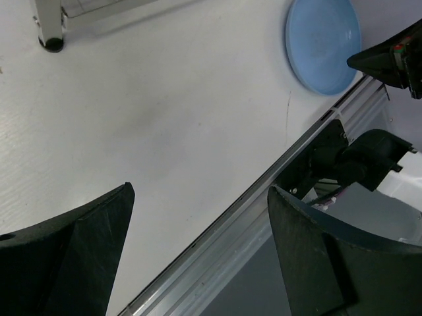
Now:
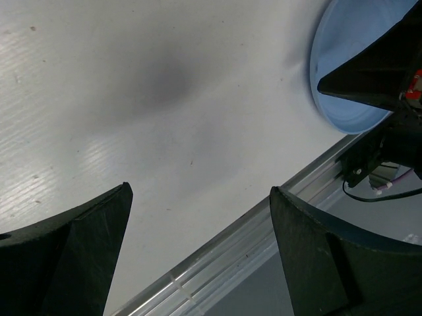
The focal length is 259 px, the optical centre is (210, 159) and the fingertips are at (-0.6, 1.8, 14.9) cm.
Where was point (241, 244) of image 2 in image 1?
[194, 272]
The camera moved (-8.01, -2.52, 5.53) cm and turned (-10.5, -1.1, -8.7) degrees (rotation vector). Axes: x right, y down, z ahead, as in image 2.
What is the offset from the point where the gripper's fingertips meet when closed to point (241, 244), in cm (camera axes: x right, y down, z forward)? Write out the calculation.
Same point in image 1: (194, 272)
Lens distortion: small
With the camera's turn undone = (194, 272) rotated by (10.5, 1.1, 8.7) degrees = (187, 216)
Shift in x = 187 - 241 = -54 px
Pixels from centre = 187 - 210 = -23 px
Depth = (focal length * move right - pixels from centre * move ahead) / shift = (259 * (-8.01) - (-23) * 5.53) / (-54) = (-2074.59 - (-127.19)) / (-54) = -1947.4 / (-54) = 36.1 cm
Right of the camera = (x - centre x) * depth / focal length = (241 - 210) * 36.1 / 259 = 4.3 cm
Down from the camera = (y - centre y) * depth / focal length = (244 - 159) * 36.1 / 259 = 11.8 cm
From the fingertips = (right, down, depth) - fingertips = (4.3, 11.8, 36.1) - (-0.6, 1.8, 14.9) = (4.9, 10.0, 21.2) cm
Is that point where the fingertips would close? no
